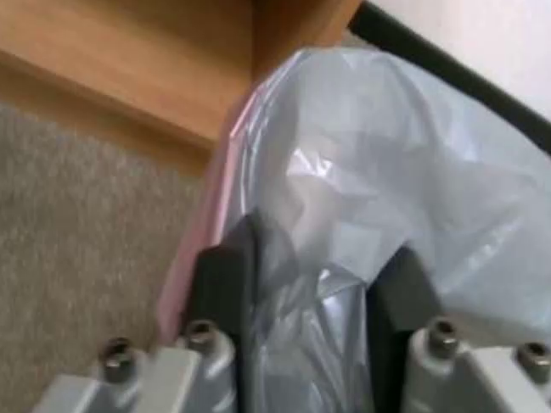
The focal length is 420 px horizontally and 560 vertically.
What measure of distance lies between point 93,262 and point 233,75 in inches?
8.04

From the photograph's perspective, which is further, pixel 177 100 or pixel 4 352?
pixel 177 100

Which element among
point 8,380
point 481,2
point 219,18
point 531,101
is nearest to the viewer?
point 8,380

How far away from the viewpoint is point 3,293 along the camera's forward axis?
1.074ft

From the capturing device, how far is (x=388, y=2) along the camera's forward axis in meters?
0.693

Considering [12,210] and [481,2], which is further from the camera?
[481,2]

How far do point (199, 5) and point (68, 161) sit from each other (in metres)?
0.193

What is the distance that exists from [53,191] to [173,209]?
113 millimetres

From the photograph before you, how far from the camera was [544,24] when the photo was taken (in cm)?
72.6

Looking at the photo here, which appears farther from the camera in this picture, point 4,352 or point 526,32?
point 526,32

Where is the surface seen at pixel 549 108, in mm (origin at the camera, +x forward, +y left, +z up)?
(876, -564, 150)

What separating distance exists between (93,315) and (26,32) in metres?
0.190

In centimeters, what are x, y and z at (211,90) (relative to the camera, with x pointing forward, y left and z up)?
(43.1, 6.6, 9.0)

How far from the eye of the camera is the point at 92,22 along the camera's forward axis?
0.385 m

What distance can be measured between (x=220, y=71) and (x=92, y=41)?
0.128 m

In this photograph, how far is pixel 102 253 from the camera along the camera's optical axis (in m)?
0.377

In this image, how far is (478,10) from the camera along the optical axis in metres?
0.704

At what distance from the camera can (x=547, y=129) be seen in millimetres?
920

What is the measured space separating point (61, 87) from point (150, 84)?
0.255 ft

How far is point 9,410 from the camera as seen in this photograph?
30.2 cm

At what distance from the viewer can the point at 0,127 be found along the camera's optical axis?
1.211 ft

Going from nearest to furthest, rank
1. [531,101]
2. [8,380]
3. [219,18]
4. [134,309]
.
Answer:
[8,380] → [134,309] → [219,18] → [531,101]

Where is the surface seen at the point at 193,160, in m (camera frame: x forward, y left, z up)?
(0.432, 0.086, 0.036)
